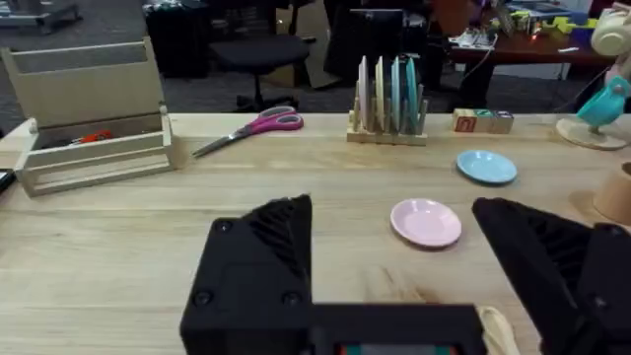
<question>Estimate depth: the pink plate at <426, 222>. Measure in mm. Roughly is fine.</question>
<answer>421 mm.</answer>
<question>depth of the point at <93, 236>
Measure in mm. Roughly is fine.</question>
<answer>407 mm.</answer>
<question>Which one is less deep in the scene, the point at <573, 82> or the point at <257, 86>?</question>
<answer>The point at <257, 86>.</answer>
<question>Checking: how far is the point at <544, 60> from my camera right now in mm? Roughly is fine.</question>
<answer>1288 mm.</answer>
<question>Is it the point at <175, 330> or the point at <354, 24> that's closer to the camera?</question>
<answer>The point at <175, 330>.</answer>
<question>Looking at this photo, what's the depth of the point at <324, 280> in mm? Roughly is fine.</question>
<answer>359 mm.</answer>
